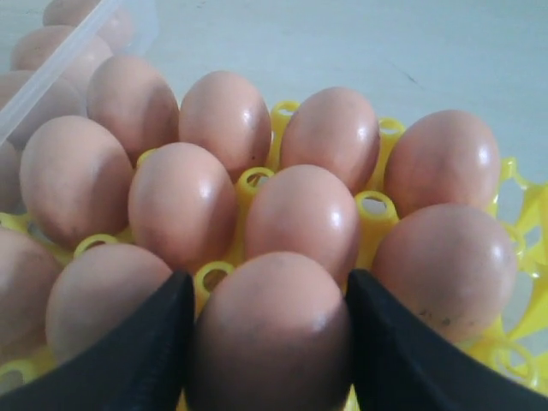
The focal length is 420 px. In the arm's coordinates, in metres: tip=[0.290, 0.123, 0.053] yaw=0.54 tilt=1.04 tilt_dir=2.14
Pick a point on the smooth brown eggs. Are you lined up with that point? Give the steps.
Smooth brown eggs: pixel (301, 218)
Where the gripper would land if lowered vertically: (270, 300)
Error right in the picture ≈ 0.009 m
Error up in the picture ≈ 0.026 m
Picture right, in the arm's axes = (cos(yaw), sin(yaw)) = (cos(0.54), sin(0.54)) = (0.858, 0.514)
Picture up, in the arm's axes = (-sin(yaw), cos(yaw)) = (-0.514, 0.858)
Move = error right × picture right + error up × picture up = 0.009 × (0.858, 0.514) + 0.026 × (-0.514, 0.858) = (-0.006, 0.027) m
Goal = tip + move = (0.290, 0.123) + (-0.006, 0.027) = (0.284, 0.150) m
Distance to move = √((-0.006)² + 0.027²) = 0.028 m
Lined up (within 0.02 m)? 0.028 ≥ 0.02, so no
